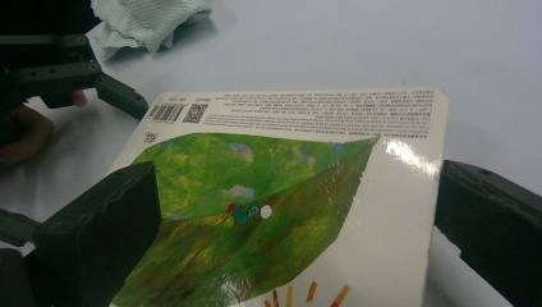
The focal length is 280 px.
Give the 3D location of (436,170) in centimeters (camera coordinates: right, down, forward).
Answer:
(5.6, 0.6, 9.2)

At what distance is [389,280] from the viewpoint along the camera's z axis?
8.2 centimetres

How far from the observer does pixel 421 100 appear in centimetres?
10.8

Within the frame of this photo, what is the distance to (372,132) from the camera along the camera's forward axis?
0.359 feet

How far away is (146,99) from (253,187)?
16.6 centimetres

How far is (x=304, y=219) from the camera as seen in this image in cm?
10.1

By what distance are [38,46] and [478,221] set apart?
271mm

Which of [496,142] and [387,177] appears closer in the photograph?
[387,177]

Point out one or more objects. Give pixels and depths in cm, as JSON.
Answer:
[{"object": "cover", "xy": [288, 159], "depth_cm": 12.2}]

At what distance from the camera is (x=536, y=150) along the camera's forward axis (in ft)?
0.399

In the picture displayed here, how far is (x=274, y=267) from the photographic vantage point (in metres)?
0.097

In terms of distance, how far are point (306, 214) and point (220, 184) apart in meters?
0.049

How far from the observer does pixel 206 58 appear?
0.792 ft

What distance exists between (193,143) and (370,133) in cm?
9.9

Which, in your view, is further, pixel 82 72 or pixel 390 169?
pixel 82 72

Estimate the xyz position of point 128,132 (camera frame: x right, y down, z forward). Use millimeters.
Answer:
(-115, -18, 225)

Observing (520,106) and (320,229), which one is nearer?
(320,229)

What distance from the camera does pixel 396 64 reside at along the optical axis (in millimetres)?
170
